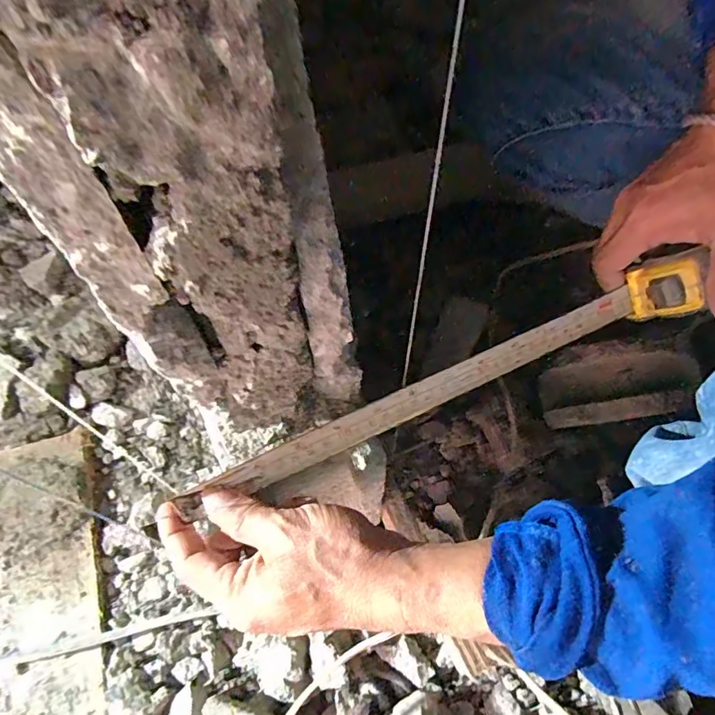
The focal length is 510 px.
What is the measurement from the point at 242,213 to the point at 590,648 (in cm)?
21.6

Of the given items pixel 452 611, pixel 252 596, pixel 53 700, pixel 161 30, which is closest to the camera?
pixel 161 30

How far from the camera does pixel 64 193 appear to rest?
6.30 inches

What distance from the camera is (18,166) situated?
15.1cm

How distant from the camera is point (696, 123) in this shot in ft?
0.964

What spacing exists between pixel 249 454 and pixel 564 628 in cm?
19.4

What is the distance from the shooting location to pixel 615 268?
32.5 cm

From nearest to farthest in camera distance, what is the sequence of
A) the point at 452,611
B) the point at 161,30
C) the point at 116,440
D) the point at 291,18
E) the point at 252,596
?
the point at 161,30
the point at 291,18
the point at 452,611
the point at 252,596
the point at 116,440

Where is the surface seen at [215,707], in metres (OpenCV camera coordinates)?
(-0.124, 0.315, 0.444)

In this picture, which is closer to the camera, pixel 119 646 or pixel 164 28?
pixel 164 28

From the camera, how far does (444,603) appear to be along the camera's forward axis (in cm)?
21.7

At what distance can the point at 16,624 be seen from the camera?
54.2cm

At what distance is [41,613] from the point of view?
546 mm

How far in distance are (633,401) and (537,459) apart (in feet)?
0.412

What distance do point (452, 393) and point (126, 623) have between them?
1.468 ft

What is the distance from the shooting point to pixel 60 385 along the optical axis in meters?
0.646

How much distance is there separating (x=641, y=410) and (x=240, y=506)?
45.8 cm

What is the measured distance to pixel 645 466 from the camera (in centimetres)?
32.1

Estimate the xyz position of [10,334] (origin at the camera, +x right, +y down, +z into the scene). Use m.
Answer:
(-0.428, -0.022, 0.719)

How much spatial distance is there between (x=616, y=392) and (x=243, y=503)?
45.7cm

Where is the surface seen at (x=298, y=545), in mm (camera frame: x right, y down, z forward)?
(-27, 93, 244)

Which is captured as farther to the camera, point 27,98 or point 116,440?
point 116,440

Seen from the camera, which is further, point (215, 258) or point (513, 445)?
point (513, 445)
